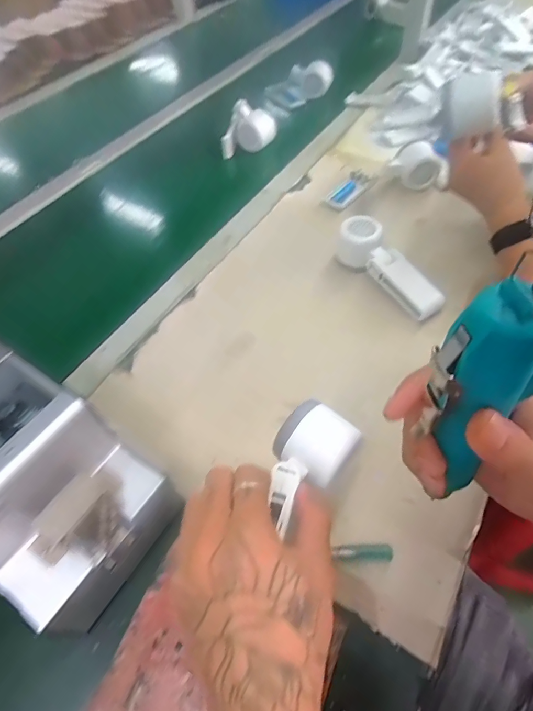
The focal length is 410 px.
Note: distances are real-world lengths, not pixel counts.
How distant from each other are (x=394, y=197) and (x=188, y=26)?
36.85 inches

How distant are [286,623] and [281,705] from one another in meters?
0.033

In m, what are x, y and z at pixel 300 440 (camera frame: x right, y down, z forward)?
(0.027, 0.066, 0.323)

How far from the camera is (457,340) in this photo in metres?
0.182

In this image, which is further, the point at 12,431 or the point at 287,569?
the point at 12,431

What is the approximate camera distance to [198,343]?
0.495 m

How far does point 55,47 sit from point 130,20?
8.76 inches

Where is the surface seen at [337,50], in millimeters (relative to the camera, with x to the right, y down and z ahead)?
(181, -773, 1041)

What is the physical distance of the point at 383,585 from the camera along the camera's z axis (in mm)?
340

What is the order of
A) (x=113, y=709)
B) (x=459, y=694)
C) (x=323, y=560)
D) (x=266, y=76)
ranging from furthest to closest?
(x=266, y=76) → (x=459, y=694) → (x=113, y=709) → (x=323, y=560)

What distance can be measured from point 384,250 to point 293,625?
1.405 feet

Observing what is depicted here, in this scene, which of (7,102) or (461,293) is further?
(7,102)

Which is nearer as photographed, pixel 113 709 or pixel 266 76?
pixel 113 709

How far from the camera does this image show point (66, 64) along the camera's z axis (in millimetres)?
1085

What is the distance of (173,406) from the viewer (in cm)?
45.2

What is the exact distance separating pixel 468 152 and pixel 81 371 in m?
0.507

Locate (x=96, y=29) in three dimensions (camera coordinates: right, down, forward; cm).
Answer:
(-44.6, -85.3, 107.6)

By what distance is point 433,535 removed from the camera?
35.9cm

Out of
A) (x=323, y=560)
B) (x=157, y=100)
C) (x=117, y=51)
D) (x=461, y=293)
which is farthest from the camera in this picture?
(x=157, y=100)

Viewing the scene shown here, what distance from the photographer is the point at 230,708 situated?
0.199 m

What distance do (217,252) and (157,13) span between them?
101.8cm

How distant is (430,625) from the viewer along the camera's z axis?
0.321 metres

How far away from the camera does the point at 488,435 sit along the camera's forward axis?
0.194 metres
